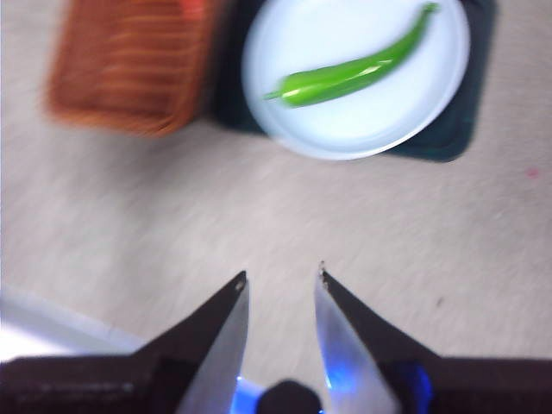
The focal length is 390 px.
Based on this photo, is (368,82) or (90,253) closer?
(368,82)

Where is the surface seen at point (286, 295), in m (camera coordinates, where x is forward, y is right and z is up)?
(0.378, 0.004, -0.087)

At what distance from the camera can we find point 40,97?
53.8 centimetres

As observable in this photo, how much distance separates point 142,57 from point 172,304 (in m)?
0.294

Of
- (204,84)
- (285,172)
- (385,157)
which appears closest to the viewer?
(385,157)

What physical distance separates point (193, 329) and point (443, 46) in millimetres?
360

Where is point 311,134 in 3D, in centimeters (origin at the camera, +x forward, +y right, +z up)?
(38.9, 2.9, 7.1)

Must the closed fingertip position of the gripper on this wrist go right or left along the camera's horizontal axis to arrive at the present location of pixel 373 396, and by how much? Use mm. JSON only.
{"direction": "right", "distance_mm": 18}

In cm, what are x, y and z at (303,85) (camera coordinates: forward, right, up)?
(37.2, 1.9, 11.5)

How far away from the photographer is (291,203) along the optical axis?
0.393 metres

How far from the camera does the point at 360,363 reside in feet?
0.275

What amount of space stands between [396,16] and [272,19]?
0.126 meters

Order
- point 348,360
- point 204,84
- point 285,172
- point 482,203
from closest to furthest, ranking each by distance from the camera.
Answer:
point 348,360
point 482,203
point 285,172
point 204,84

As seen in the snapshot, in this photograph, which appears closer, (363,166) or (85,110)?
(363,166)

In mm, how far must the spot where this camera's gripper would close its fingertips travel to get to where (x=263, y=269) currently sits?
261

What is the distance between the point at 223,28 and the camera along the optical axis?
45.2 centimetres

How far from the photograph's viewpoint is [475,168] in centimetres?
34.1

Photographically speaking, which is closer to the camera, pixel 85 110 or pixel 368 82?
pixel 368 82

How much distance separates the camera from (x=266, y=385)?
14.55 inches

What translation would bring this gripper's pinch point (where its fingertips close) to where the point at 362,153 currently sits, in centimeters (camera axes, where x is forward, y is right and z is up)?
(21.7, 7.2, 7.4)

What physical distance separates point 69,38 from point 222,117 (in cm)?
20.0

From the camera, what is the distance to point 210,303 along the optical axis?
0.341ft

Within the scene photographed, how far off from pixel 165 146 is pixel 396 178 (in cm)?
26.4

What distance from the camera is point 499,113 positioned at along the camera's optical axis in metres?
0.342

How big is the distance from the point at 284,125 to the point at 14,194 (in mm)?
393

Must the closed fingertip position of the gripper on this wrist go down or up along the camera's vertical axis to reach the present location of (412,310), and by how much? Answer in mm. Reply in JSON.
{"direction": "down", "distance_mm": 65}

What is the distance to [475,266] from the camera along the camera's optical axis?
328 millimetres
